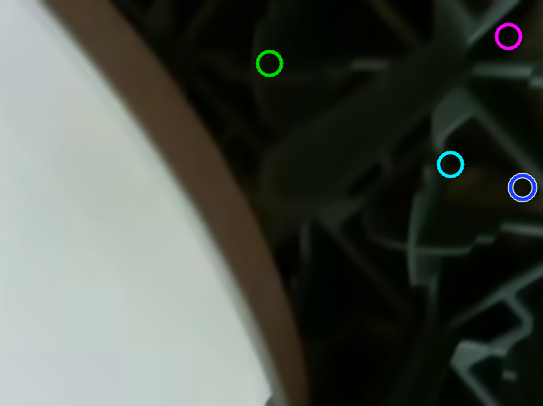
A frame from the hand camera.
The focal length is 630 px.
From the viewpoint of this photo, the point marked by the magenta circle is 14 cm away.
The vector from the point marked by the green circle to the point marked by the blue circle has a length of 7 cm.
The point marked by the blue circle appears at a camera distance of 15 cm.
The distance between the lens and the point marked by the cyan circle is 15 cm.
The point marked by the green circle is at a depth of 15 cm.
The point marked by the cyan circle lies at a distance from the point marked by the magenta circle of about 3 cm.
